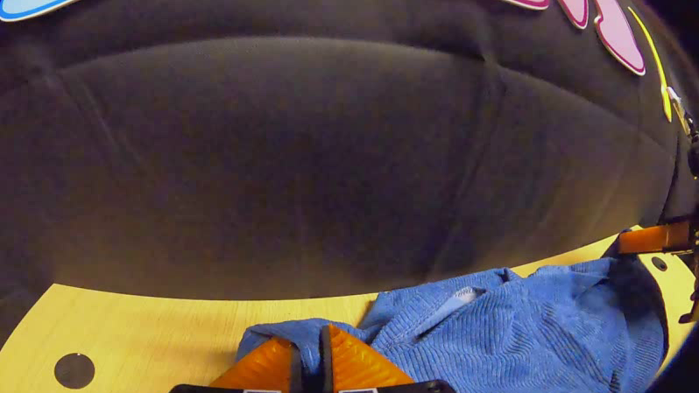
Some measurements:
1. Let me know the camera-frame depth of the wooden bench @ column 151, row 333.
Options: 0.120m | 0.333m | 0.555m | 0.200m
0.200m
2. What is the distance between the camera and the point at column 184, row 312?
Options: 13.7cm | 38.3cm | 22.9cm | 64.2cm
22.9cm
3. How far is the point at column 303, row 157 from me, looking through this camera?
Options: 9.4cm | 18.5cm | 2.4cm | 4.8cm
18.5cm
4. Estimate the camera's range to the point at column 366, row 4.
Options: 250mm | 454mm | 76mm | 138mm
138mm
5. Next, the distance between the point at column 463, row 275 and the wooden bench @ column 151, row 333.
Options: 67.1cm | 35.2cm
35.2cm
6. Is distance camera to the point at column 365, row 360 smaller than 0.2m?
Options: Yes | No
Yes
